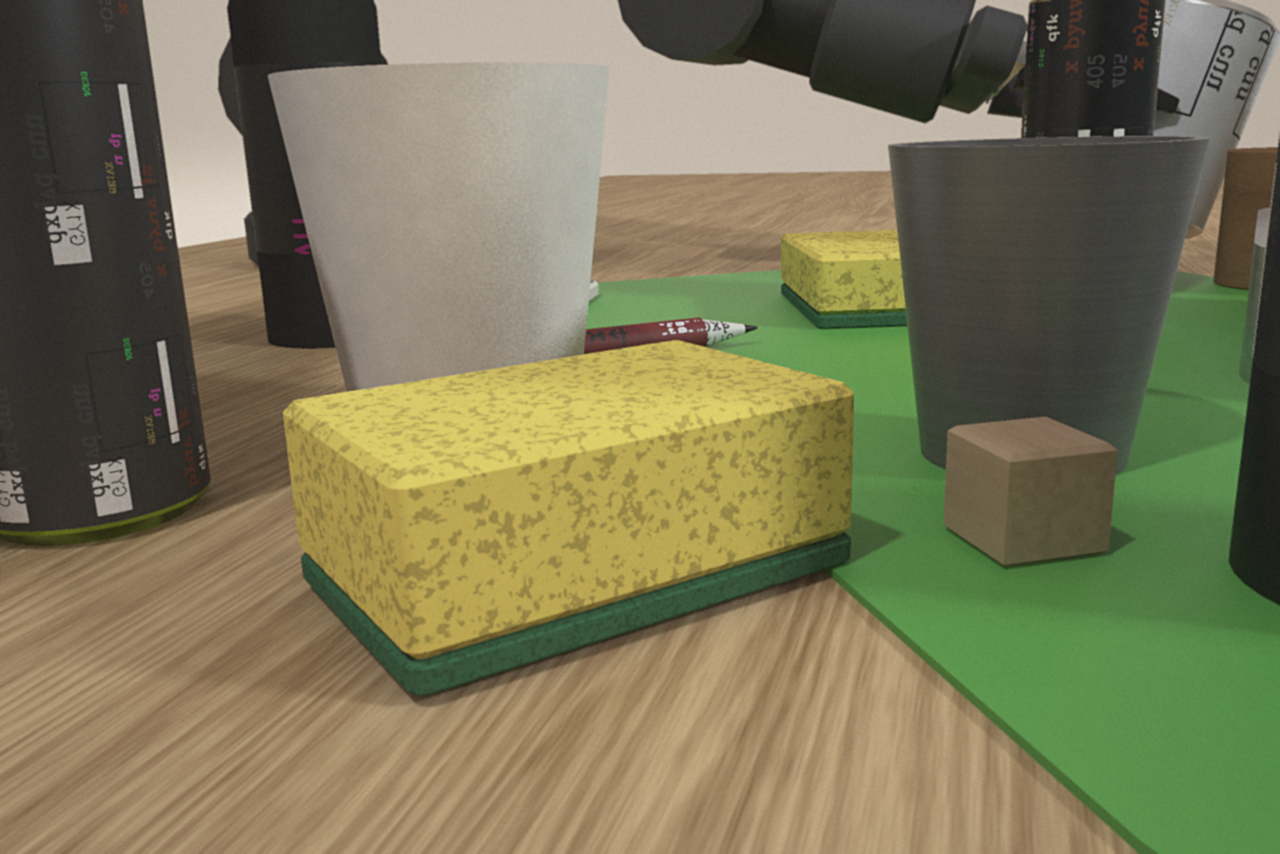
Query: I'd like the distance from the camera to the cup located at (x=448, y=210). Give it in m. A rough figure will do. Number only.
Result: 0.27
Query: Is it the case that point (x=952, y=358) lies farther from the camera than the sponge located at (x=844, y=278)?
Result: nope
Query: Let me know the depth of point (x=1206, y=740). Give it in m. A rough figure will do. Number only.
Result: 0.15
Query: Find the distance between point (x=1129, y=509) and the camera. Give it in m. A rough figure will do. Number only.
Result: 0.24
Query: Estimate depth: point (x=530, y=207). Give it in m. A rough figure will do. Number only.
Result: 0.28
Query: Out of point (x=73, y=381) and point (x=683, y=466), which one is the farther away?
Result: point (x=73, y=381)
Query: Give the 3D distance separating point (x=1206, y=740) and the cup located at (x=448, y=210). Give it in m. A rough figure will do. Number only.
Result: 0.20
Query: How much is the distance from the sponge located at (x=844, y=278) to point (x=952, y=358) (m)? A rough figure will do. Number only.
Result: 0.20
